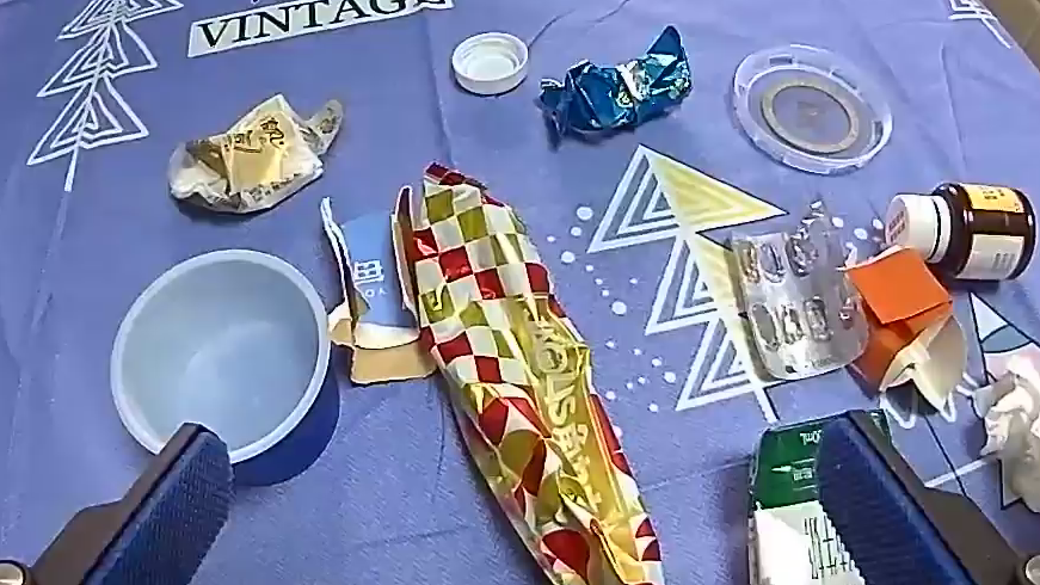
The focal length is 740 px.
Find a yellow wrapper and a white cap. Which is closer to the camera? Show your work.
Yellow wrapper: pixel (539, 436), depth ≈ 24.1 cm
White cap: pixel (486, 63), depth ≈ 39.3 cm
Depths: 24.1 < 39.3
Closer: yellow wrapper
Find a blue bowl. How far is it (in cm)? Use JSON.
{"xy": [227, 344], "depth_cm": 29.2}
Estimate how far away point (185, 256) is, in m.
0.328
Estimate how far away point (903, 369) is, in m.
0.268
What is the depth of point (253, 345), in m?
0.296
